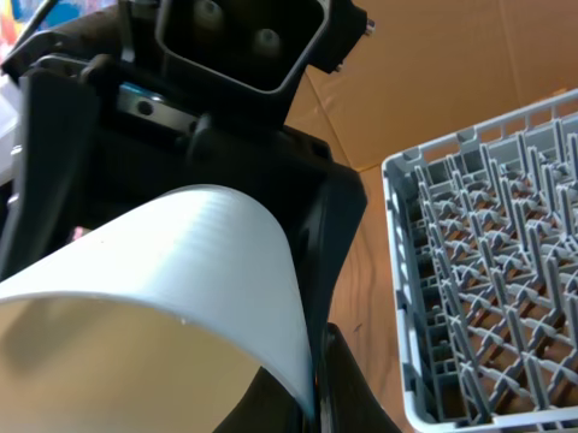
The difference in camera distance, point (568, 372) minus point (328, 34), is 25 centimetres.
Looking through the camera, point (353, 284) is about 64 centimetres away.
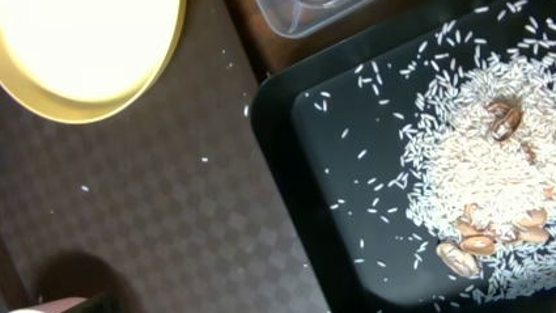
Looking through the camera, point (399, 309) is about 27 centimetres away.
